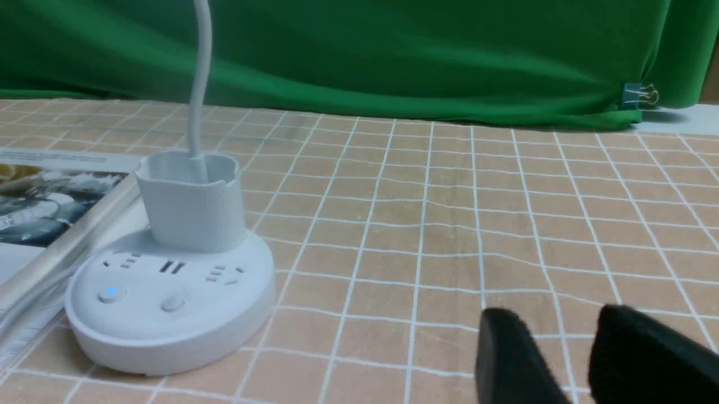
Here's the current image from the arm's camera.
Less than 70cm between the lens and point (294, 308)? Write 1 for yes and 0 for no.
1
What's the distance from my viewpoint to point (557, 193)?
It's 50.0cm away.
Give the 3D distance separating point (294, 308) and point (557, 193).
approx 28.9cm
